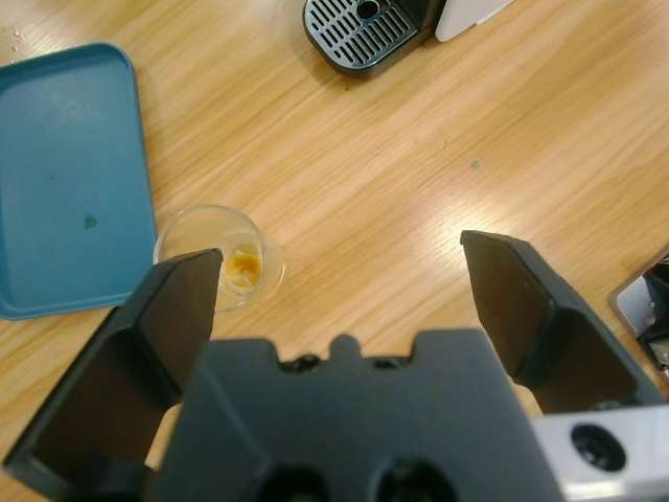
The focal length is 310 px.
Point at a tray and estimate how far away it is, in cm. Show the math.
Location: (77, 225)
Opposite edges: (77, 47), (77, 309)
Size in pixels = 309 − 47 = 262 px
True size ≈ 24.1 cm
Depth = focal length × true size / size in pixels = 310 × 24.1 / 262 = 28.5 cm
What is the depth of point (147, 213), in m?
0.281
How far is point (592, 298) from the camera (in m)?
0.279
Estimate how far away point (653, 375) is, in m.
0.270
